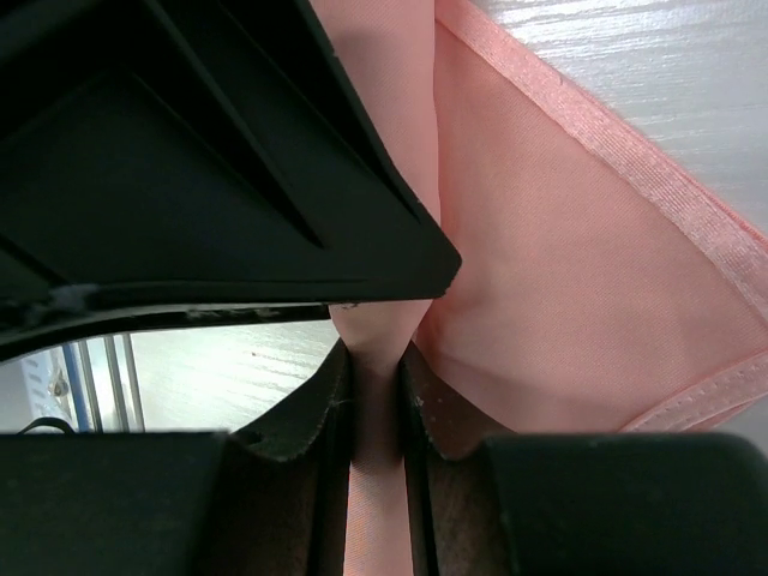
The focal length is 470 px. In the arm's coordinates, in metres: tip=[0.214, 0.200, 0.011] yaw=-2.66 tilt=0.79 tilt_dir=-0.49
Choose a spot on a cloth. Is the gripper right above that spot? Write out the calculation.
Cloth: at (376, 360)
Where the gripper would land: (388, 346)
Error right in the image ≈ 0.010 m (measured in the arm's xy plane; from this camera angle, the point appears left of the landing spot)
Error up in the image ≈ 0.006 m (measured in the arm's xy plane; from this camera angle, the point appears below the landing spot)
Image right, in the arm's axes = (cos(yaw), sin(yaw)) = (cos(-2.66), sin(-2.66)) = (-0.886, -0.463)
Image up, in the arm's axes = (-sin(yaw), cos(yaw)) = (0.463, -0.886)
Move = error right × image right + error up × image up = 0.010 × (-0.886, -0.463) + 0.006 × (0.463, -0.886) = (-0.006, -0.010) m
New position = tip + move = (0.214, 0.200) + (-0.006, -0.010) = (0.208, 0.190) m
Distance to move = √((-0.006)² + (-0.010)²) = 0.012 m
Lined up (within 0.02 m)? 0.012 < 0.02, so yes
